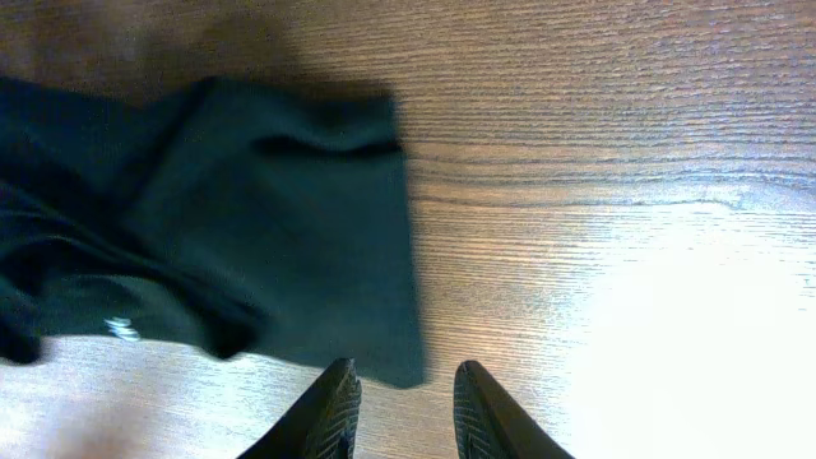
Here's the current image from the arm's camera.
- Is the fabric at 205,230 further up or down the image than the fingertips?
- In the image, the fabric at 205,230 appears further up.
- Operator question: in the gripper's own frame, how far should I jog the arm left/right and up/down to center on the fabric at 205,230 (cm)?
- It's 11.4 centimetres left and 2.8 centimetres down.
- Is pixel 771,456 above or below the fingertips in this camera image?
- Pixel 771,456 appears below the fingertips in the camera image.
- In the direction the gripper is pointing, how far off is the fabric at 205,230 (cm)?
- Something like 14.1 centimetres.
